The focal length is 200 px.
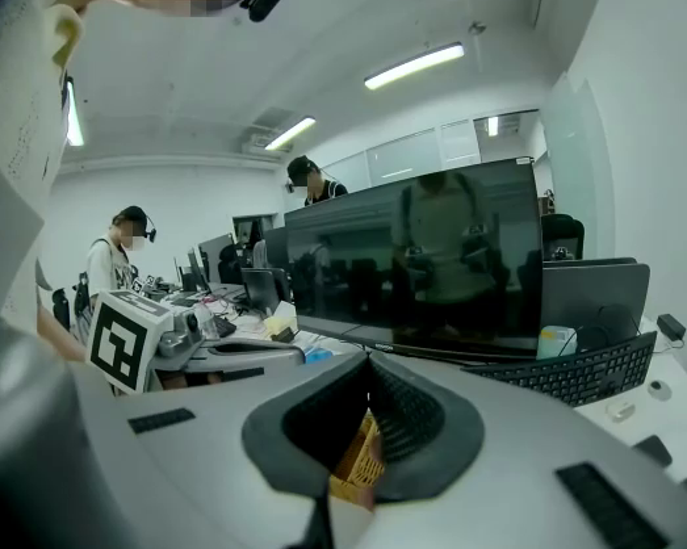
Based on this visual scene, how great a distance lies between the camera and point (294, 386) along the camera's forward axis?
0.243ft

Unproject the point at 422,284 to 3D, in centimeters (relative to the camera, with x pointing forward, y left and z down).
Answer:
(35.8, -14.9, 2.1)

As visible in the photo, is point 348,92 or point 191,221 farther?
point 191,221

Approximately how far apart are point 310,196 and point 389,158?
1.847m

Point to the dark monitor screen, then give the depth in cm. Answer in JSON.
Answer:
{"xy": [439, 258], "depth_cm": 32.8}

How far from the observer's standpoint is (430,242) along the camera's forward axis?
0.333 metres

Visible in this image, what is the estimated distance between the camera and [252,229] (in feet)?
13.644

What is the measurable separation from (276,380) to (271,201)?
4784 mm

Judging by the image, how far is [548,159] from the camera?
1.401 m

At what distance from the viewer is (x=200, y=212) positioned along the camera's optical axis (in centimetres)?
329.1

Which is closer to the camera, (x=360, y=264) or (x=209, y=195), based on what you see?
(x=360, y=264)

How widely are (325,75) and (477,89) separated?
217.8cm

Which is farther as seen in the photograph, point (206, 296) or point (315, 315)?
point (206, 296)

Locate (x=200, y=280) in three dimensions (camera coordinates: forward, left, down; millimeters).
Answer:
(1908, 1510, 88)

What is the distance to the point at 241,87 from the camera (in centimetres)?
201.5

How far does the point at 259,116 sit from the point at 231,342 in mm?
4104

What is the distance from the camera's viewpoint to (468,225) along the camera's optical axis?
0.286 m

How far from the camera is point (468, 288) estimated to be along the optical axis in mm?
305
